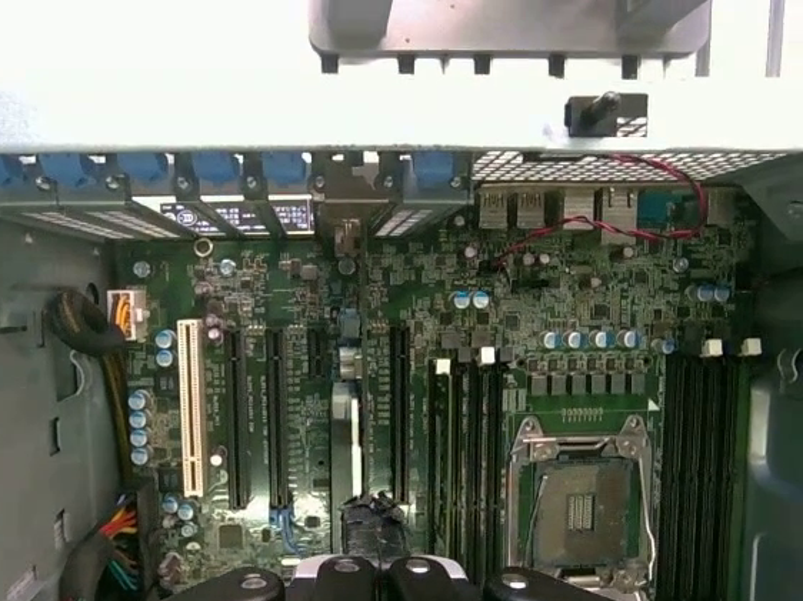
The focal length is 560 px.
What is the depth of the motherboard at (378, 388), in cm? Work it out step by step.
True size: about 31.2 cm
Edges: (131, 386), (741, 391)
Apparent size = sqrt((741 - 131)^2 + (391 - 386)^2) = 610 px
Depth = focal length * true size / apparent size = 560 * 31.2 / 610 = 28.6 cm
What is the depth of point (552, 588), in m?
0.098
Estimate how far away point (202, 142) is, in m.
0.126
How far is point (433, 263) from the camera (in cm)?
28.0
